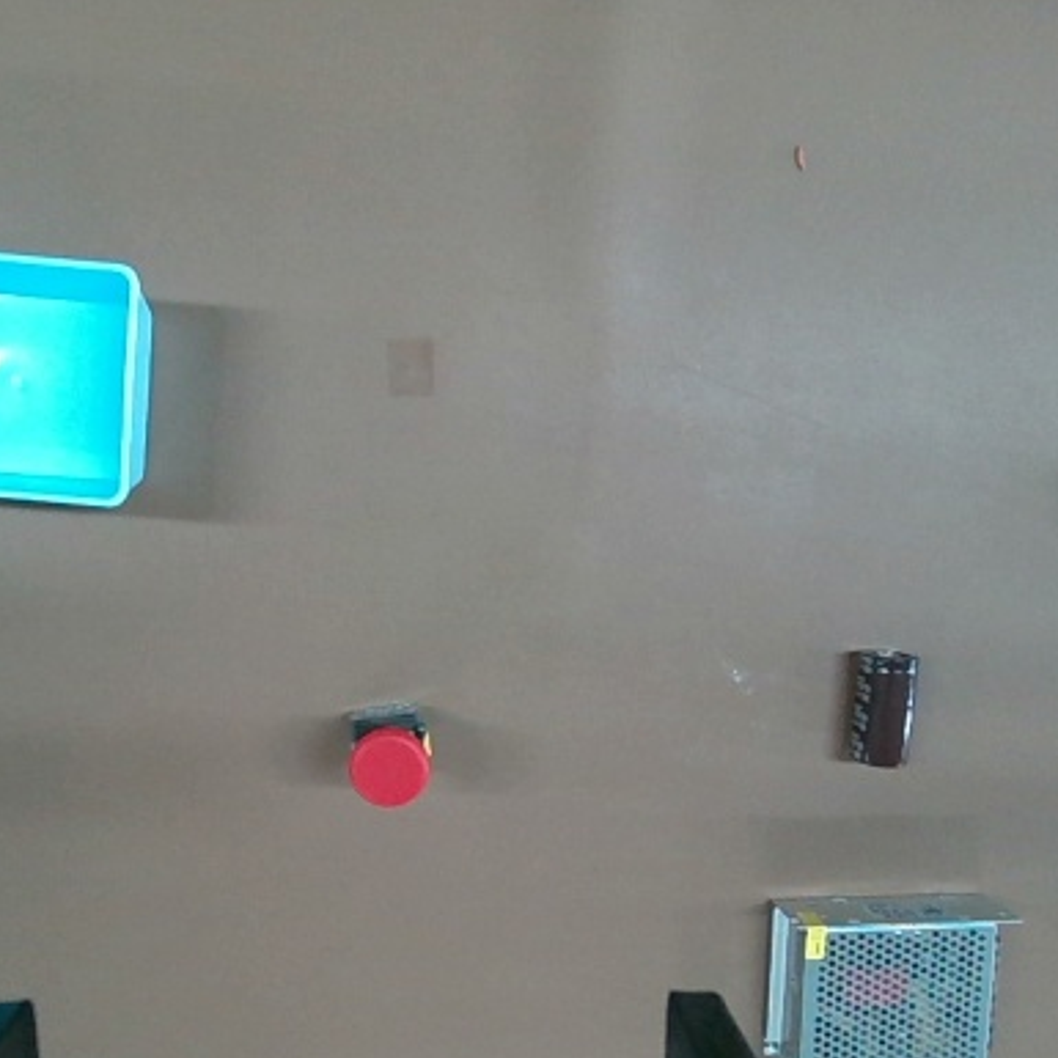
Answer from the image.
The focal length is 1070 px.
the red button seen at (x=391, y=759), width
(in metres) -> about 0.038 metres
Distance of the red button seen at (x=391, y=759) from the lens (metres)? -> about 0.510 metres
